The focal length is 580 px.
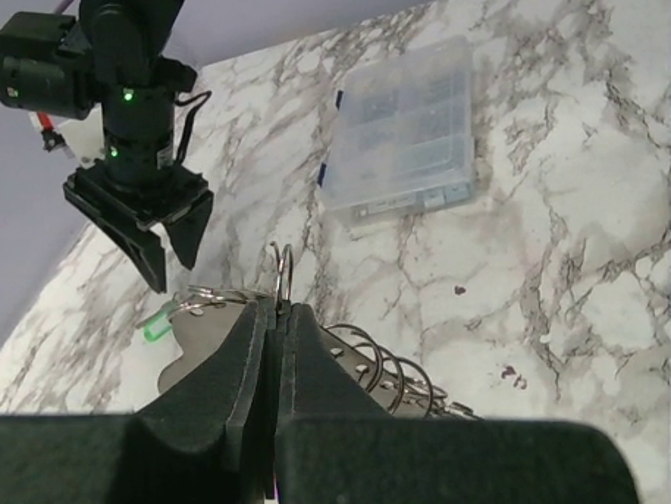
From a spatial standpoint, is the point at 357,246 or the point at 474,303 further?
the point at 357,246

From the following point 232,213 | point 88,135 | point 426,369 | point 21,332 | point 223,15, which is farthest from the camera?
point 223,15

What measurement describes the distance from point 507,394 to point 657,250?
0.465ft

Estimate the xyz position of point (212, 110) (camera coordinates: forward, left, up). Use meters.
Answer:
(0.844, 0.184, 0.210)

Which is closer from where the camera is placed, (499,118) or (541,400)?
(541,400)

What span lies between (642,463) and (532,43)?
0.44m

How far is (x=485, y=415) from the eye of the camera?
14.77 inches

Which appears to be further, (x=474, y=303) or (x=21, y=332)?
(x=21, y=332)

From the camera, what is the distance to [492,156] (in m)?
0.52

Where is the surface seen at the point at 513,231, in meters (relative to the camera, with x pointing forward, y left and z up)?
(0.459, -0.139, 0.016)

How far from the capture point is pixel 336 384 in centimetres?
9.3

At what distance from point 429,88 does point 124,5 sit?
11.53 inches

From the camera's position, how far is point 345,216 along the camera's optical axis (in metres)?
0.53

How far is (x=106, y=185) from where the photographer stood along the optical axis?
47.6cm

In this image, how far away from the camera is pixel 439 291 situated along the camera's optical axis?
45.2cm

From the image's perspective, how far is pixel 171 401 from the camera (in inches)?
3.34

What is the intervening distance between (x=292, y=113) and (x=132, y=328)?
1.081ft

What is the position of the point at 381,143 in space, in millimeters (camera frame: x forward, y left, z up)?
(535, -42, 101)

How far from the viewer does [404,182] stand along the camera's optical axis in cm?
49.7

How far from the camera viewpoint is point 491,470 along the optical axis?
3.3cm

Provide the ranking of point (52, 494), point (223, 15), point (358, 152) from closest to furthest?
point (52, 494) → point (358, 152) → point (223, 15)

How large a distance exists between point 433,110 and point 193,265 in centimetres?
27.4

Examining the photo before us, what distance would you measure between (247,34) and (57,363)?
1.937 ft
